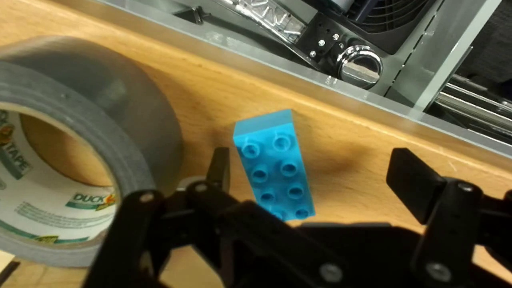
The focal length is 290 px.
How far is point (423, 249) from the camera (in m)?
0.079
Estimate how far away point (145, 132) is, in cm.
13.4
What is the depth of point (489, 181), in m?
0.182
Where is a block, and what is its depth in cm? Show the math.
Position in the image: (276, 168)
Endpoints: (246, 175), (302, 162)
Size in the image = √((302 - 246)² + (175 - 162)²) = 57 px
Actual size ≈ 3.1 cm
Depth = focal length × actual size / size in the image = 290 × 3.1 / 57 = 15.8 cm
